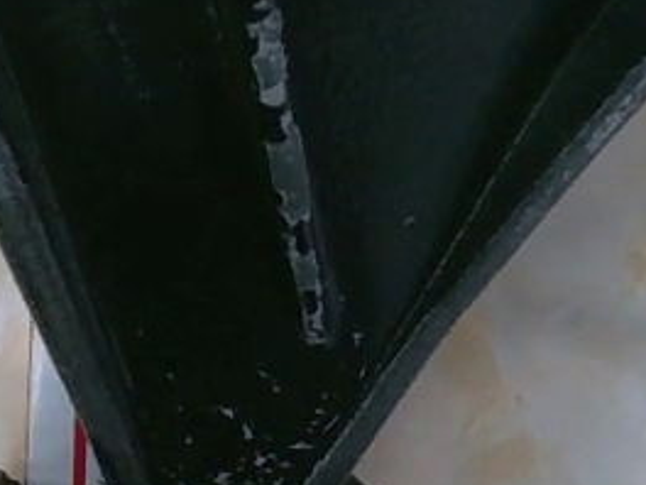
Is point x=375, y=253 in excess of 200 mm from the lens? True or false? false
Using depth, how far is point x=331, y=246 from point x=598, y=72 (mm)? 26 mm
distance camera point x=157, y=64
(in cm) 7.9 cm
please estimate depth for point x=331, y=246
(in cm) 9.1 cm
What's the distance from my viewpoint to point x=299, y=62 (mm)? 83 mm
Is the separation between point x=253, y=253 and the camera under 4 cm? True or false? false
